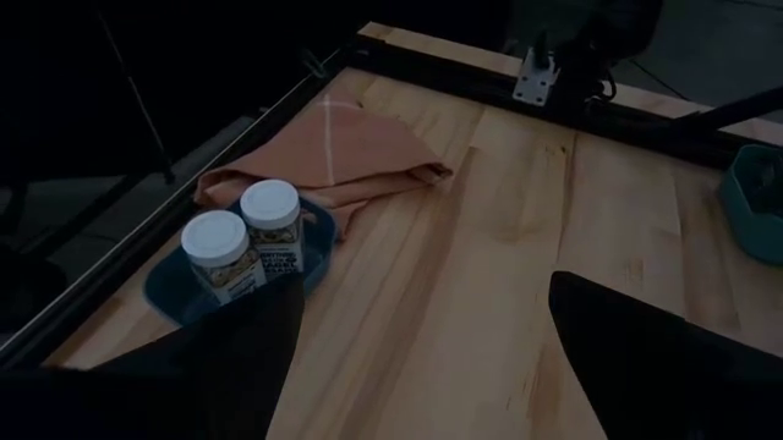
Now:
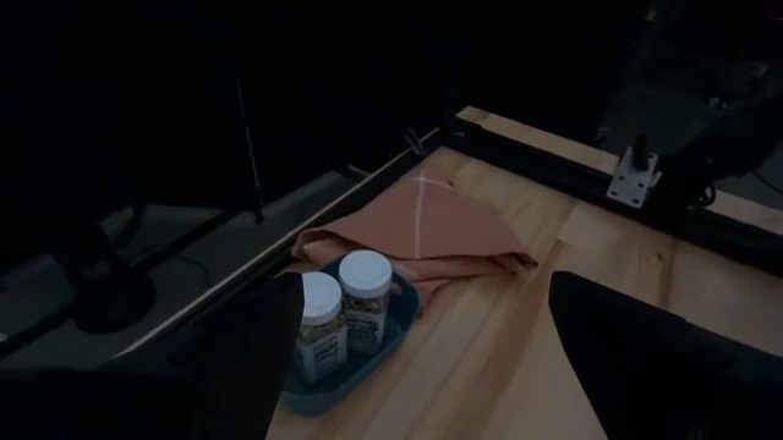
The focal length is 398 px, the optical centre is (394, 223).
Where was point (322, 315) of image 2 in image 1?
[227, 254]
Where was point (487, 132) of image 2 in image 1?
[392, 47]
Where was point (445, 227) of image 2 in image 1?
[357, 149]
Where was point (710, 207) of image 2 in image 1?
[605, 97]
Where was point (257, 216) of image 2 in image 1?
[167, 176]
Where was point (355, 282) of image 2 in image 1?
[260, 215]
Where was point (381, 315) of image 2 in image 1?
[296, 245]
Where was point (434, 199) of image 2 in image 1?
[343, 122]
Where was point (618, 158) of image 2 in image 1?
[521, 60]
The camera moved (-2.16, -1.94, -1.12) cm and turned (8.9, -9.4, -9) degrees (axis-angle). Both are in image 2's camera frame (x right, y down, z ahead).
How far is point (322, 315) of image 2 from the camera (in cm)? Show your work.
Same point in image 1: (227, 254)
Lens distortion: small
Without the rotation = (227, 254) rotated by (-8.9, 9.4, 9) degrees = (290, 293)
Disparity in x = 290 - 322 = -32 px
Pixels from centre = 290 - 394 = -104 px
Depth = (focal length * move right - pixels from centre * move ahead) / disparity = (398 * (-2.16) - (-104) * (-1.12)) / (-32) = (-859.68 - 116.48) / (-32) = -976.16 / (-32) = 30.5 cm
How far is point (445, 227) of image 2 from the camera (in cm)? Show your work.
Same point in image 1: (357, 149)
Lens distortion: small
Without the rotation = (357, 149) rotated by (-8.9, 9.4, 9) degrees = (429, 212)
Disparity in x = 429 - 445 = -16 px
Pixels from centre = 429 - 394 = 35 px
Depth = (focal length * move right - pixels from centre * move ahead) / disparity = (398 * (-2.16) - 35 * (-1.12)) / (-16) = (-859.68 - (-39.2)) / (-16) = -820.48 / (-16) = 51.3 cm
